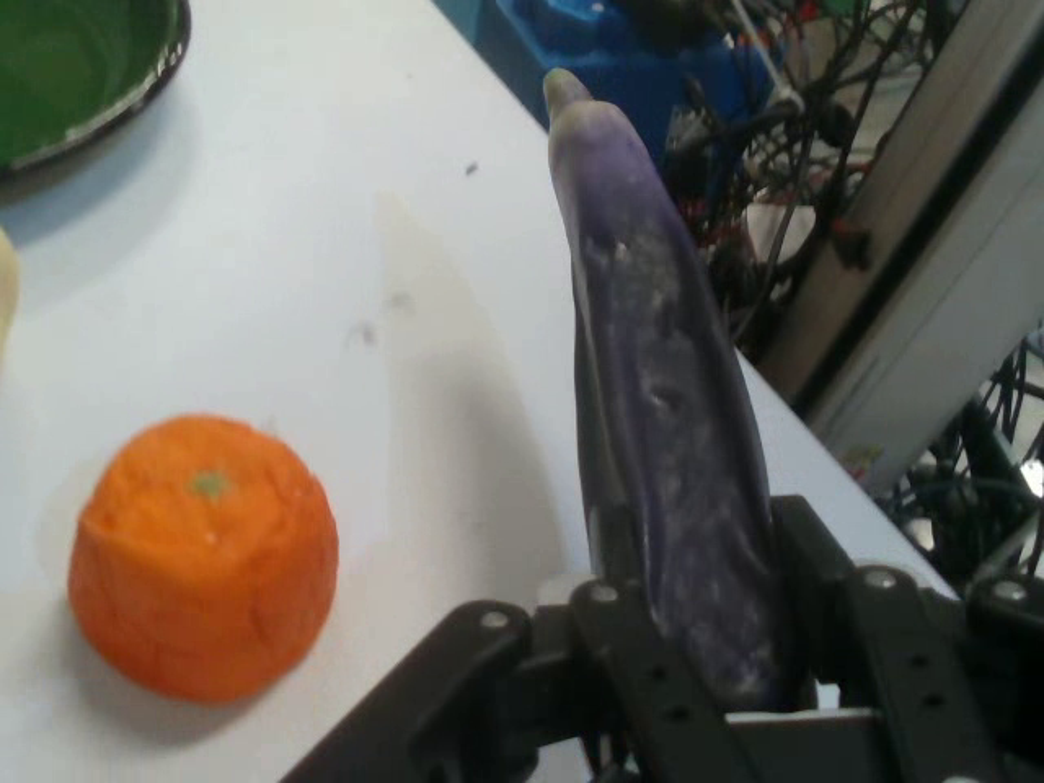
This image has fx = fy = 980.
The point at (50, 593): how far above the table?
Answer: About 0.0 cm
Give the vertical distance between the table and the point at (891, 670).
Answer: About 15.4 cm
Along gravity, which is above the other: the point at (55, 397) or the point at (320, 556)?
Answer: The point at (320, 556)
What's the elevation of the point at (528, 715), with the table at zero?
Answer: About 11.9 cm
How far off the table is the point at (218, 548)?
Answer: About 5.0 cm
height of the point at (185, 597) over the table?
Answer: About 4.4 cm
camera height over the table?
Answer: About 24.6 cm
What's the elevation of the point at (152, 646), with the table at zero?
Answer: About 2.5 cm
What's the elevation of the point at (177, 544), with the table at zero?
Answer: About 5.0 cm
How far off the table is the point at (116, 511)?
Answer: About 4.9 cm
